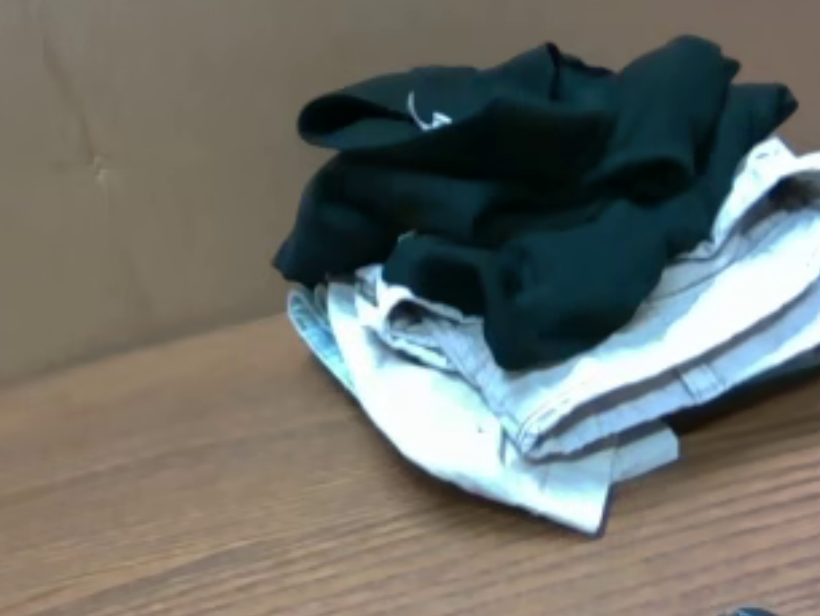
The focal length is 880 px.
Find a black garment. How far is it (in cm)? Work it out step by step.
Position in the image: (549, 162)
Edges: (297, 221), (723, 196)
Size in the image = √((723 - 297)² + (221 - 196)²) = 427 px
Real size ≈ 20.6 cm
Depth = focal length · real size / size in the image = 880 · 20.6 / 427 = 42.5 cm
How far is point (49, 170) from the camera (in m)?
0.59
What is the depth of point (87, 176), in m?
0.59
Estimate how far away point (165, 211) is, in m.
0.61
